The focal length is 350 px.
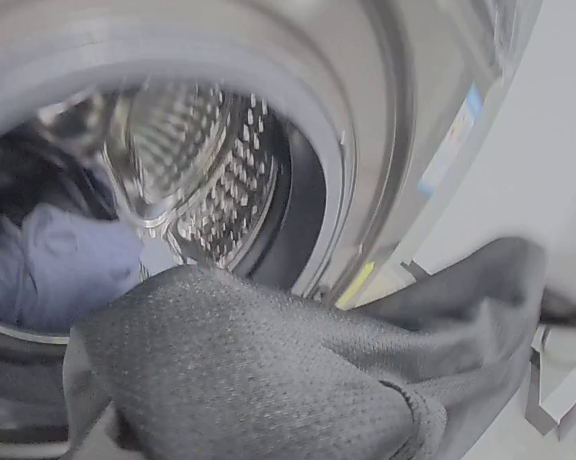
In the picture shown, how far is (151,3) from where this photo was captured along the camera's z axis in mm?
109

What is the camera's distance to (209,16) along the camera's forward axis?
128mm

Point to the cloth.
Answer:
(249, 412)

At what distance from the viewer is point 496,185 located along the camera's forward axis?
2177 mm

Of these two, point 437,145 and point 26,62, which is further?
point 437,145

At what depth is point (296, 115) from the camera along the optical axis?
19.0cm

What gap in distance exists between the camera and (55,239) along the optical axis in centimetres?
35.7

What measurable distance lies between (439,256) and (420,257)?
5.02 inches

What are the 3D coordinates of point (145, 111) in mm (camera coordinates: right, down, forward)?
(-191, -157, 431)

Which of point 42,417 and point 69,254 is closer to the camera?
point 42,417

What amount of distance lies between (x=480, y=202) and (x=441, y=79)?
2.260 metres

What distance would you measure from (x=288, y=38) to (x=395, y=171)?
0.602ft

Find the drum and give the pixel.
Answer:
(181, 154)

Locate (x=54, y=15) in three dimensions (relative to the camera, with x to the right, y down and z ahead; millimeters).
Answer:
(-80, -73, 88)

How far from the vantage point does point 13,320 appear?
1.023 feet

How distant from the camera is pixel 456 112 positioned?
0.324m

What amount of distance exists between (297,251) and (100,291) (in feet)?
0.796

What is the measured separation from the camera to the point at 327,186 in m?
0.254

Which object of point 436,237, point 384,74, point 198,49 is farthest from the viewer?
point 436,237
